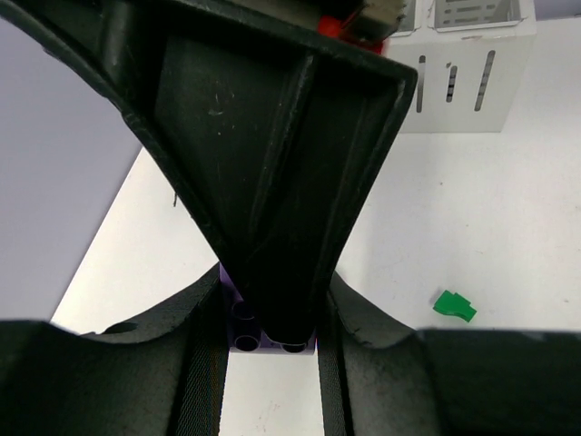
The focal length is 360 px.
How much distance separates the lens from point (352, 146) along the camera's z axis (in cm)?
8.9

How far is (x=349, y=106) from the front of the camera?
8.6cm

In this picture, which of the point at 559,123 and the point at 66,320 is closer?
the point at 559,123

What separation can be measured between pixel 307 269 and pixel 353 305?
1.5 cm

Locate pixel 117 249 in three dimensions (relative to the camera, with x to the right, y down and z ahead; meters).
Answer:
(-0.232, 0.039, 0.478)

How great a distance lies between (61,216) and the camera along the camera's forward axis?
45.7 centimetres

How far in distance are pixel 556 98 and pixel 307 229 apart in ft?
1.557

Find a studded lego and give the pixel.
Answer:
(259, 335)

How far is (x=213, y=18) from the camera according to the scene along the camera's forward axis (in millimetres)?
68

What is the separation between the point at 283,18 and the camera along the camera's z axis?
8.7 centimetres

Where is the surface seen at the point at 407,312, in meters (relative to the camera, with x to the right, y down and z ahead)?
(0.114, 0.090, 0.344)

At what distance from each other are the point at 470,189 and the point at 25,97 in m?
0.513

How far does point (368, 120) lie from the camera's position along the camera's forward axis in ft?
0.282

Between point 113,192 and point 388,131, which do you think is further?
point 113,192

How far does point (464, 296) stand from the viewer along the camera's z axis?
338 mm

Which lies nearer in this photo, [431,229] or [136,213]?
[431,229]

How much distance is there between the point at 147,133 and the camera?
0.245 ft

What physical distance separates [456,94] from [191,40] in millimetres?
379
